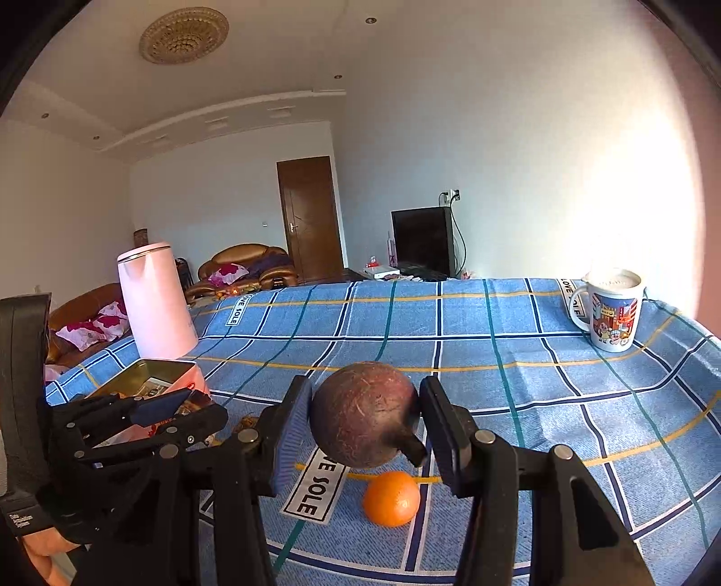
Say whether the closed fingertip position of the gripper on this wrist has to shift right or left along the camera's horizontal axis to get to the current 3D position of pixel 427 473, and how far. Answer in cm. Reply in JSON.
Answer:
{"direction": "right", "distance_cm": 4.7}

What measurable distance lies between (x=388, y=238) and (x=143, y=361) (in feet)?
8.857

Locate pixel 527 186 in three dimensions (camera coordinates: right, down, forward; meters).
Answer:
(0.793, -0.601, 1.078)

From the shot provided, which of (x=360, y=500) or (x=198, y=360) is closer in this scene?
(x=360, y=500)

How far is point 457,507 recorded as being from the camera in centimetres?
14.4

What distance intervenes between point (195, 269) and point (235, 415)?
4416 millimetres

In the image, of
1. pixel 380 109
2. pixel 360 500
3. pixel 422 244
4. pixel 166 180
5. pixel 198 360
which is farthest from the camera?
pixel 166 180

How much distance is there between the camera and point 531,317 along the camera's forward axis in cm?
36.5

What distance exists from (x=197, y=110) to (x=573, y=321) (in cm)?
425.0

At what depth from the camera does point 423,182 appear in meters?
1.929

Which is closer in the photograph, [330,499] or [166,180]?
[330,499]

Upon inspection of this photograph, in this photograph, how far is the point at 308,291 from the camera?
0.515 meters

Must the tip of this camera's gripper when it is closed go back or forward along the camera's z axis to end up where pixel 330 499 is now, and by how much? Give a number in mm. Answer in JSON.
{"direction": "forward", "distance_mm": 37}

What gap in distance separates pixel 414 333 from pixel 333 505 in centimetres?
27.8

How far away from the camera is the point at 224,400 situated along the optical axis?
0.297 meters

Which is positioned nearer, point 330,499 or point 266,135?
point 330,499

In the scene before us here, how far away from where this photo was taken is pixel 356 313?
1.478 ft

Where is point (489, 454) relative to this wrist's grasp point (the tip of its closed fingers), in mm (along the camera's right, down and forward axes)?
(34, 4, -65)

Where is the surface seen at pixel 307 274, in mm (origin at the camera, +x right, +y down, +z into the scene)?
(-935, -599, 4495)

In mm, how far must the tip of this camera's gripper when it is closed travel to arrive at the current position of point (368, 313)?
318

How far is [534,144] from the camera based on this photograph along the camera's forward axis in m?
0.936

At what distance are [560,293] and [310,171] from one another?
449.5cm

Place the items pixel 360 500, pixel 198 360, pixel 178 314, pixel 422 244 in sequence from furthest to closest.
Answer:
1. pixel 422 244
2. pixel 178 314
3. pixel 198 360
4. pixel 360 500

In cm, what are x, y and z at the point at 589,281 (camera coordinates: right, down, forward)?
(30.1, -3.9, 27.8)

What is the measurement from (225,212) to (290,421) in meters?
4.537

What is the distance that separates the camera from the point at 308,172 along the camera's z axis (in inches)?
160.41

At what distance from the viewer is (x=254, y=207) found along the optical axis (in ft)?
12.827
